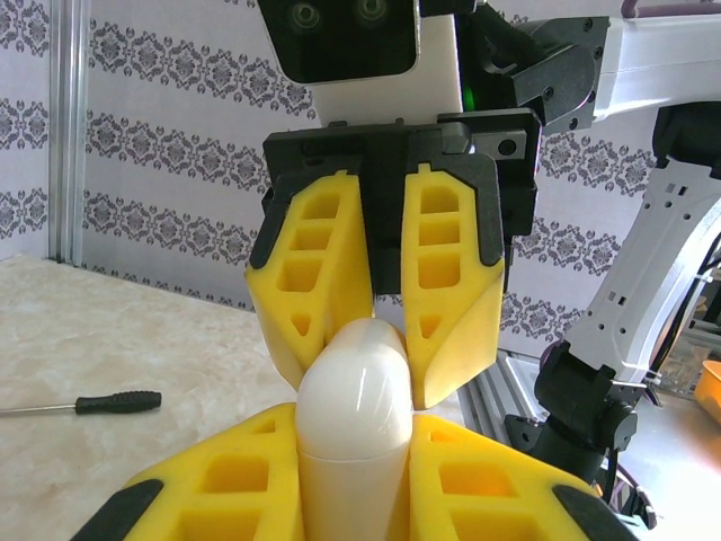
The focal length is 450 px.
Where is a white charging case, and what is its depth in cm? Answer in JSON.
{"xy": [353, 389], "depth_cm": 7.5}
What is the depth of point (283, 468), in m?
0.068
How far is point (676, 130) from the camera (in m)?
0.371
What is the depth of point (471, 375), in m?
0.109
